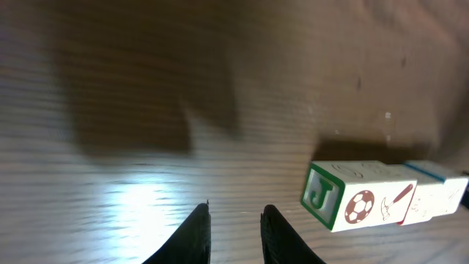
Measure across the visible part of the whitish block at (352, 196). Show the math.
True size ≈ 6.6 cm
Endpoints: (302, 196), (411, 196)
Apparent size = 411 - 302 = 109 px
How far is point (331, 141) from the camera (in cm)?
14.7
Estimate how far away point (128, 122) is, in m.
0.101
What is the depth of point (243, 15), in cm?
10.6
